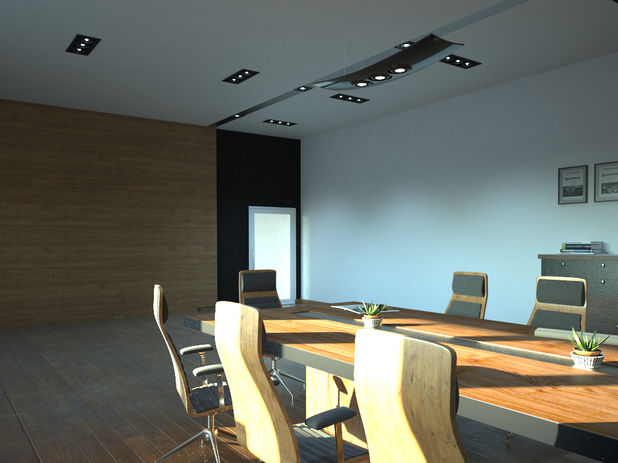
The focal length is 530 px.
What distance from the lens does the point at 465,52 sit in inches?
258

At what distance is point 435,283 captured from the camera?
29.3 feet

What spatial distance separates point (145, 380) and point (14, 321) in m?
4.63

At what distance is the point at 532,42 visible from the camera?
20.5ft

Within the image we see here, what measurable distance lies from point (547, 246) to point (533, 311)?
11.5 feet

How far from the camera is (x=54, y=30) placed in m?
5.85

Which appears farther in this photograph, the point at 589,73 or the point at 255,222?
the point at 255,222

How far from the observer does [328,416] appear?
86.0 inches

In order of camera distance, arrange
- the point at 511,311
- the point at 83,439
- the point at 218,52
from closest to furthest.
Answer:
the point at 83,439
the point at 218,52
the point at 511,311

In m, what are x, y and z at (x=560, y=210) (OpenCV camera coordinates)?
(3.36, -0.62, 7.15)

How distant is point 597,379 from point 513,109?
20.5ft

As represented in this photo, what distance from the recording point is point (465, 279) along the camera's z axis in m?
4.73

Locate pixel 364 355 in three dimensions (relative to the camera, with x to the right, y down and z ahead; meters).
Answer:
(0.17, 0.31, 1.64)

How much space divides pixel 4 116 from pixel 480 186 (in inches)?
301

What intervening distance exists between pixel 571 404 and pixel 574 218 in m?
5.75

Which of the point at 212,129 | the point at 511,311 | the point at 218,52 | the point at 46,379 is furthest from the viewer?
the point at 212,129

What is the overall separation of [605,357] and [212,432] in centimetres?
227

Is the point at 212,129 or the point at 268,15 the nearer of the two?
the point at 268,15

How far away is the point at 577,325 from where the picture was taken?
3862 millimetres

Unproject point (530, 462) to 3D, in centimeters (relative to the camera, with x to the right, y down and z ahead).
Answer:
(139, 130, 336)

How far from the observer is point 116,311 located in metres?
9.73

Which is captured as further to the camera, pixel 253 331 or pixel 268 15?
pixel 268 15

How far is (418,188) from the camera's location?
30.2ft
